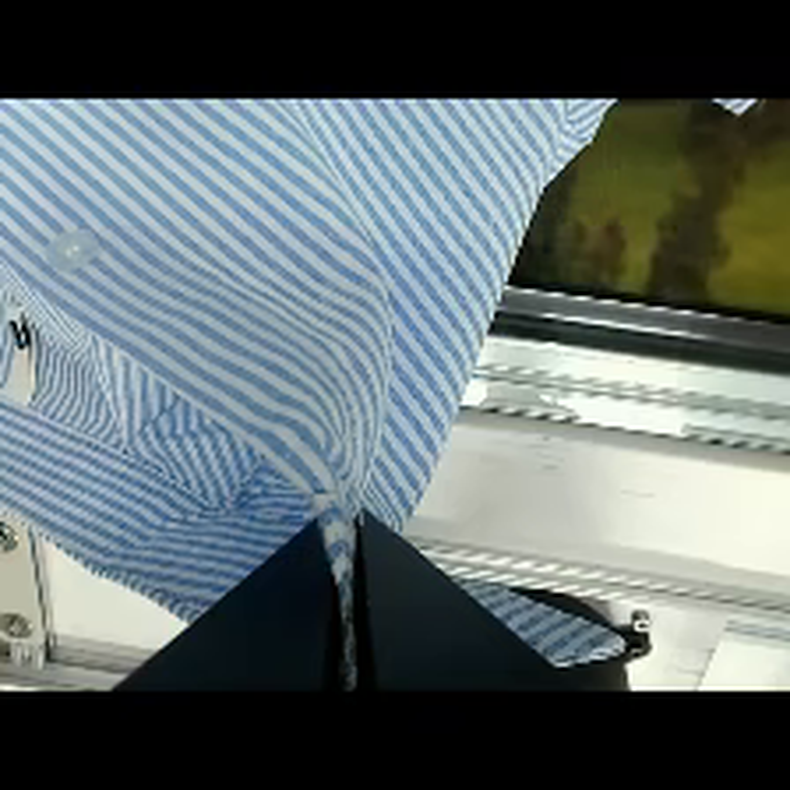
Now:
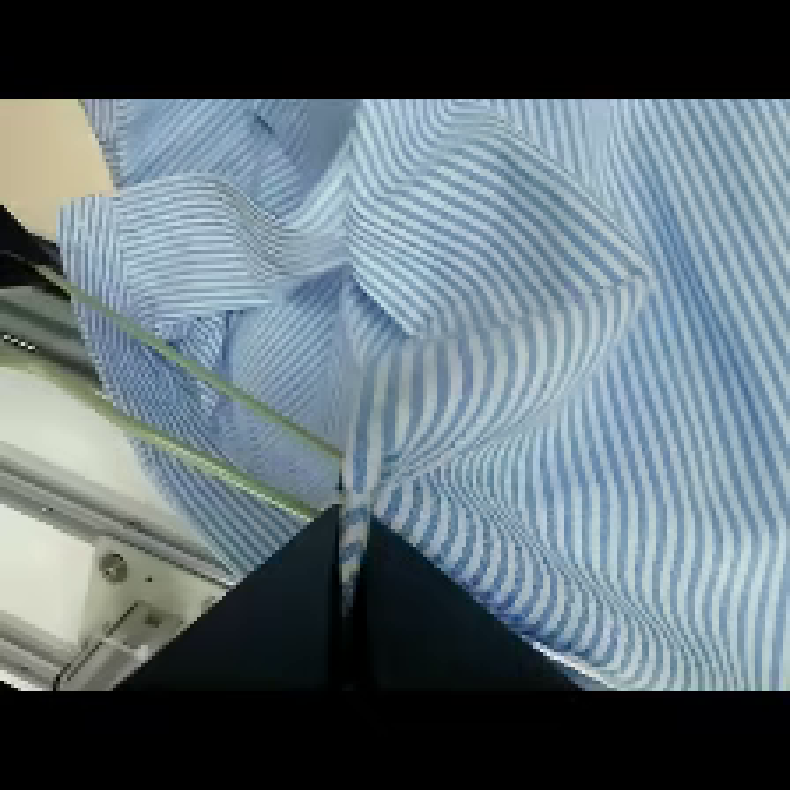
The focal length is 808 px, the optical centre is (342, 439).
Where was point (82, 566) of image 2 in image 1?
out of view
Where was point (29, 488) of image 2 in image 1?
out of view
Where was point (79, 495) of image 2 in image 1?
out of view
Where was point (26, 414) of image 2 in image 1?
out of view
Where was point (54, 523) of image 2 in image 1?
out of view
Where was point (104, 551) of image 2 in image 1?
out of view
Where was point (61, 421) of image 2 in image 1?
out of view
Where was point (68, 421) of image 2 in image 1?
out of view
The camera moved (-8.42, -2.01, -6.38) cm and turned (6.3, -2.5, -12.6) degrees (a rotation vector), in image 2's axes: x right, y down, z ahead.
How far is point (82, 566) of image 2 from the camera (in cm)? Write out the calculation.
Match in image 1: out of view, so can't triangulate
Depth by eye ≈ 56.7 cm
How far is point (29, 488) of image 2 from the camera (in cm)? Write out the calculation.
Match in image 1: out of view, so can't triangulate
Depth by eye ≈ 54.8 cm
